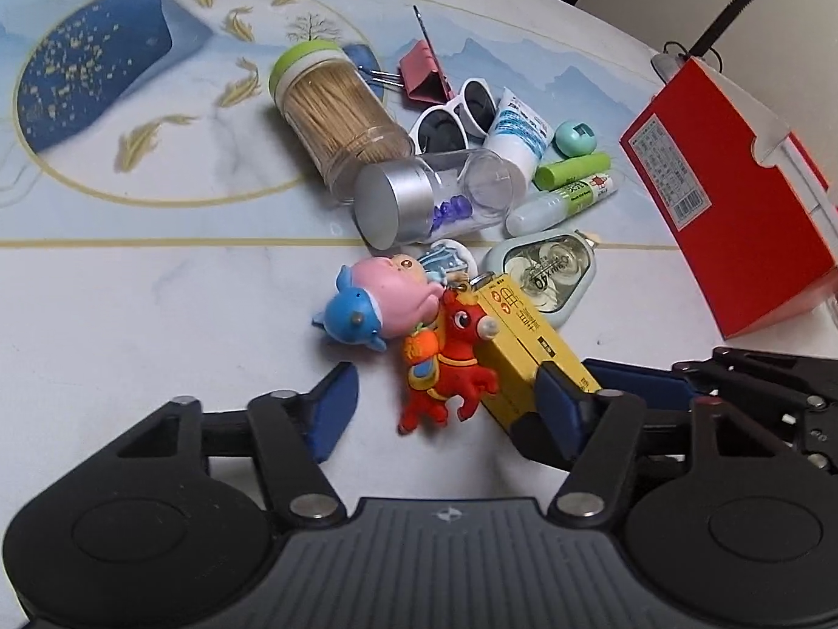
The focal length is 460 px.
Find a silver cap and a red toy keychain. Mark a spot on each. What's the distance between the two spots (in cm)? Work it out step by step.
Silver cap: pixel (393, 193), depth ≈ 18.3 cm
Red toy keychain: pixel (444, 369), depth ≈ 16.5 cm
Gap across the image ≈ 7.0 cm
Depth gap = 18.3 − 16.5 = 1.8 cm
Straight-line distance = √(gap across the image² + depth gap²) = √(7.0² + 1.8²) = 7.2 cm
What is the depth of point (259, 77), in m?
0.24
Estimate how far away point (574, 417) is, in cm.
10.3
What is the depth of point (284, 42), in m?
0.27
